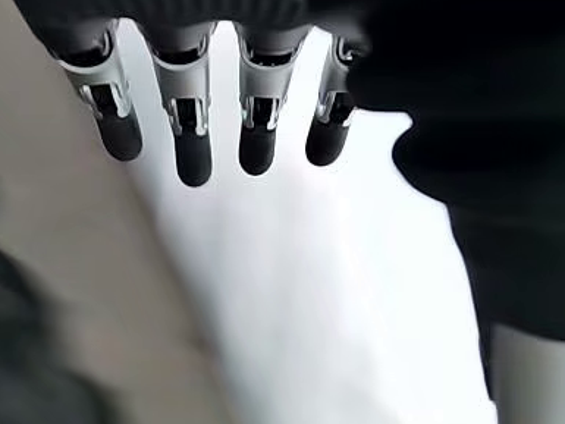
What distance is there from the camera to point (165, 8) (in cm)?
7.6

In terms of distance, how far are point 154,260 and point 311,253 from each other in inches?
4.87

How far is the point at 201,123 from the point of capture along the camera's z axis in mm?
141

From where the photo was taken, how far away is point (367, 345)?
12.85 inches

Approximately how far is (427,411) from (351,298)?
0.12m

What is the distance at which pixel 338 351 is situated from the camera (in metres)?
0.32

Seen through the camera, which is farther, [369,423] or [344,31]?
[369,423]

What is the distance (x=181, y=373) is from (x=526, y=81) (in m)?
0.38

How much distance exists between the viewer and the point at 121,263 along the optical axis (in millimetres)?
349

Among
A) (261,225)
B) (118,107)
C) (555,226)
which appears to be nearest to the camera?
(555,226)

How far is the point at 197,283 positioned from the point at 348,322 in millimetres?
113

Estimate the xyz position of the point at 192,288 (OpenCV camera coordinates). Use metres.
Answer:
(-0.068, 0.058, 0.342)

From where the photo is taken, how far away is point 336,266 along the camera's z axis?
305 millimetres

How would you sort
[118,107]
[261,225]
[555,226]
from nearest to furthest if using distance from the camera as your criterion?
[555,226]
[118,107]
[261,225]

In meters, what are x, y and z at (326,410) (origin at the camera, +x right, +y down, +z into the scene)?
(0.032, 0.146, 0.335)

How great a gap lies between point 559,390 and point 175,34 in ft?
0.28

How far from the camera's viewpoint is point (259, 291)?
31.6 cm

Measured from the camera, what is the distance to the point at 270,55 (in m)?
0.12

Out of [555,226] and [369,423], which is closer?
[555,226]

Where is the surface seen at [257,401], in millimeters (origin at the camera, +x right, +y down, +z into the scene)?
(-20, 152, 359)

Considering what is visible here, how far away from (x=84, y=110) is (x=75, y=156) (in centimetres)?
3.7

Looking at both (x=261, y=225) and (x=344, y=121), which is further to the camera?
(x=261, y=225)

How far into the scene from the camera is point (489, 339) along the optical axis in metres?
0.07
